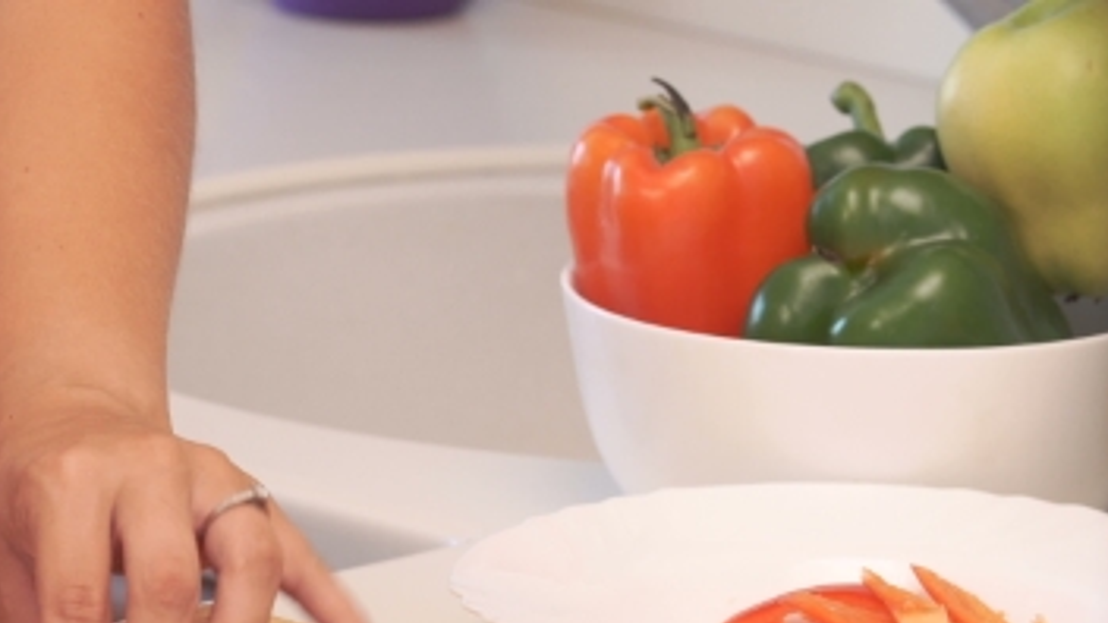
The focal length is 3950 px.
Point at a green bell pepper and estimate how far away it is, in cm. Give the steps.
Position in the image: (904, 269)
Edges: (775, 269), (1049, 291)
Span in the image = √((1049 - 775)² + (291 - 269)²) = 275 px
Actual span ≈ 8.4 cm
Depth = focal length · actual span / span in the image = 3950 · 8.4 / 275 = 120.7 cm
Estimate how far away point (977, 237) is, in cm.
121.3
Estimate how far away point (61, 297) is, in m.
1.101
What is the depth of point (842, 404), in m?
1.167
